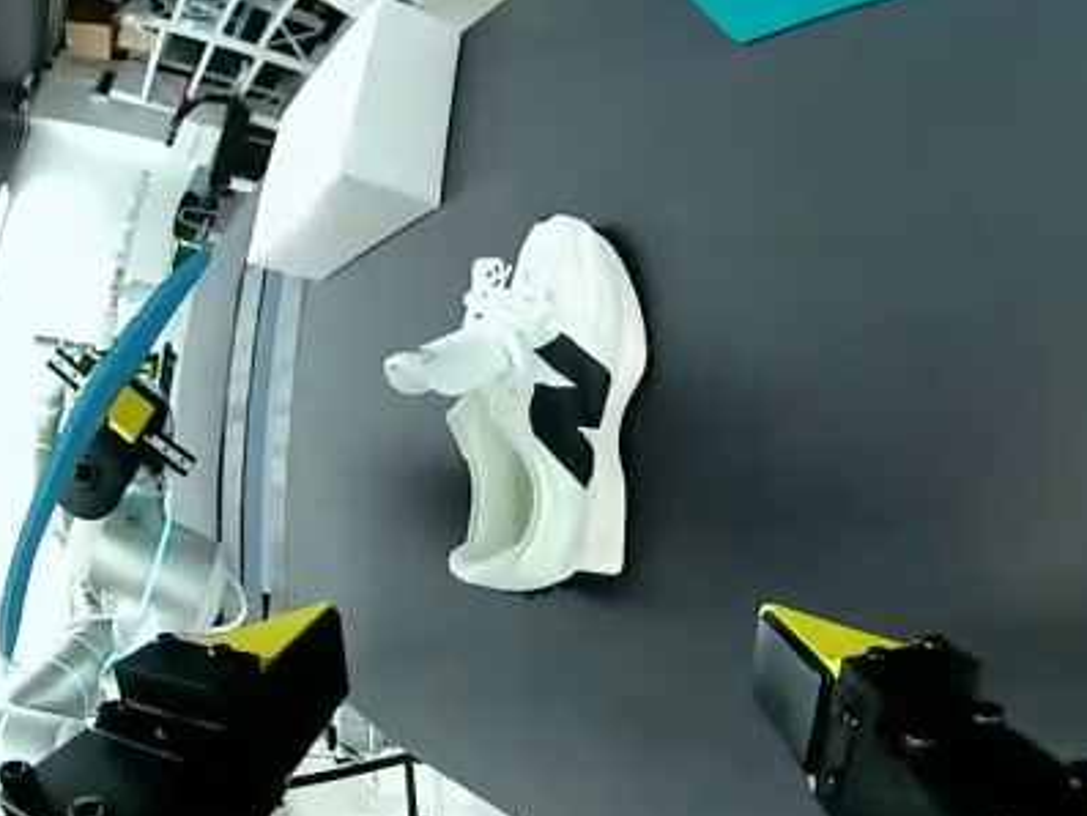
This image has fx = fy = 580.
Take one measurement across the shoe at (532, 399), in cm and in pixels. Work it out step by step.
Physical span ≈ 24.8 cm
Endpoints: (487, 262), (591, 574)
Span in the image = sqrt((591 - 487)^2 + (574 - 262)^2) = 329 px
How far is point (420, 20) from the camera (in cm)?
65.4
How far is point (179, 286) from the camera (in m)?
0.249
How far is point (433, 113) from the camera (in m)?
0.666
